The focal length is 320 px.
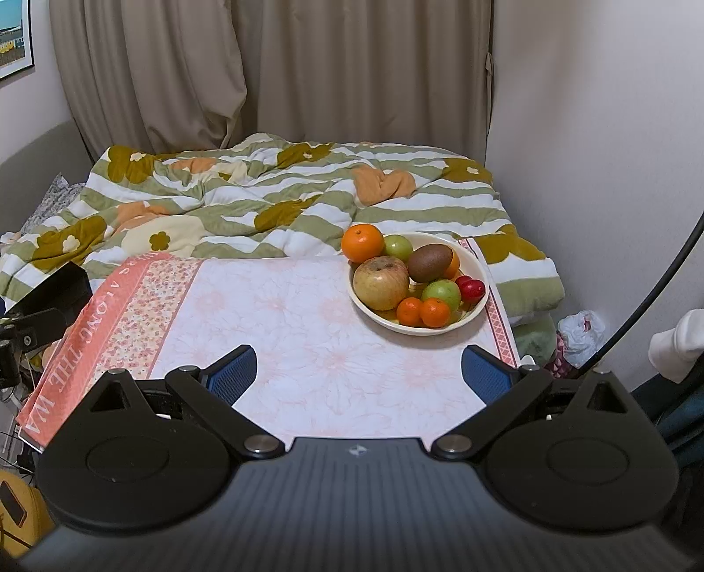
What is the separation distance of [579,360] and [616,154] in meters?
0.525

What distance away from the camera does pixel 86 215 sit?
0.924 meters

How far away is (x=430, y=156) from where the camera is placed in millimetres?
1264

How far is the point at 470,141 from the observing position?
1.418 m

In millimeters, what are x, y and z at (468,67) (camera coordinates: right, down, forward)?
(509, -917, 1224)

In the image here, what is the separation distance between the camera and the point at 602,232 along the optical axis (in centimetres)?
67.4

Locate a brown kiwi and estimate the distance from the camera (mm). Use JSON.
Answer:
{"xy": [430, 262], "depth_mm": 406}

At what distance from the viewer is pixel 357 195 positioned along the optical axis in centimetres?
98.2

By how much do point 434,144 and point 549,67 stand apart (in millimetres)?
813

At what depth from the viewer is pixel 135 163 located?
103.1 centimetres

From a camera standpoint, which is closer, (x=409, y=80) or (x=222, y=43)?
(x=222, y=43)

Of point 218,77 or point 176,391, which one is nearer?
point 176,391

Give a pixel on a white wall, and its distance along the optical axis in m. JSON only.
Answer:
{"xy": [594, 132], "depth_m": 0.641}

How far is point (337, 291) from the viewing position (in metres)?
0.470

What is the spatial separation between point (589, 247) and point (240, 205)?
3.420 feet

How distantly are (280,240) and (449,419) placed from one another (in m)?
0.602

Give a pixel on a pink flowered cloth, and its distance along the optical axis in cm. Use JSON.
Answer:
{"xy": [299, 335], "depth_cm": 41.4}

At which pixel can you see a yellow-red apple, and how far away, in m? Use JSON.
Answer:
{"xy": [381, 283], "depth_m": 0.395}

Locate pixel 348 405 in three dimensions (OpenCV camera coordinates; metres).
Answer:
(-0.008, 0.147, 0.340)

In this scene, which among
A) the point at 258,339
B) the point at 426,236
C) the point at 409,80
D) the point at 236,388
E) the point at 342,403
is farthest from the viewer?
the point at 409,80

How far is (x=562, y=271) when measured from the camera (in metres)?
0.880
